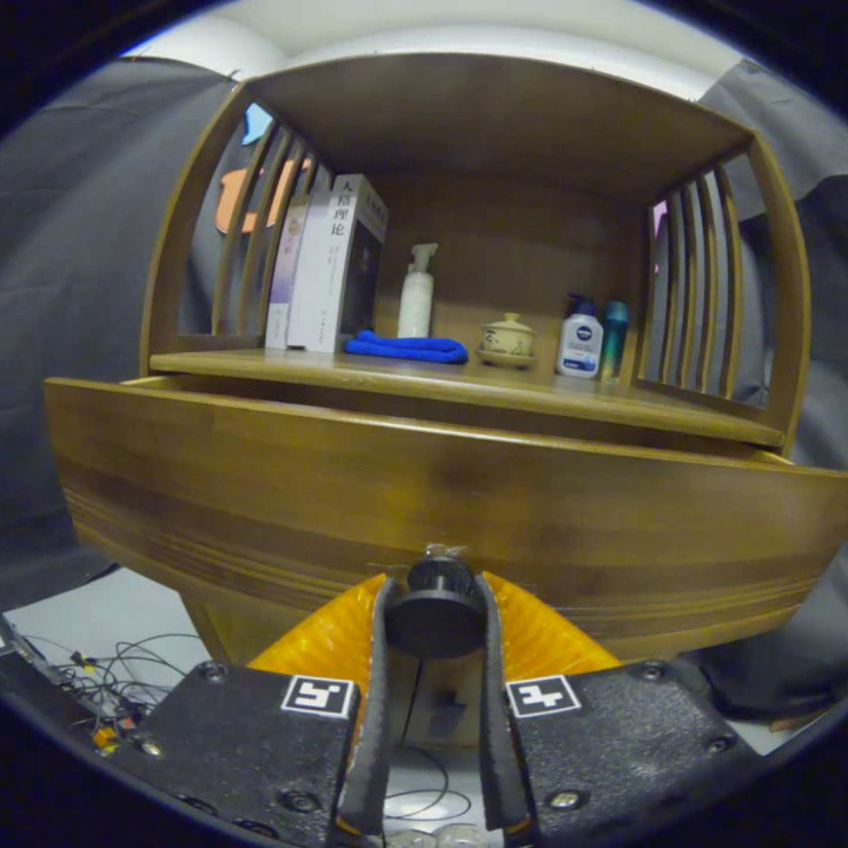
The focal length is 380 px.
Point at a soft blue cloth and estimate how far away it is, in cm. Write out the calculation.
Pixel: (401, 349)
Edge pixels: (348, 341), (466, 352)
Span in pixels = sqrt((466 - 348)**2 + (352 - 341)**2) = 119 px
True span ~ 14.0 cm
Distance = focal length * true span / span in pixels = 380 * 14.0 / 119 = 44.7 cm
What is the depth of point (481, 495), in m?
0.14
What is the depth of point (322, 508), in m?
0.15
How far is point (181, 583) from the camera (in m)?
0.16
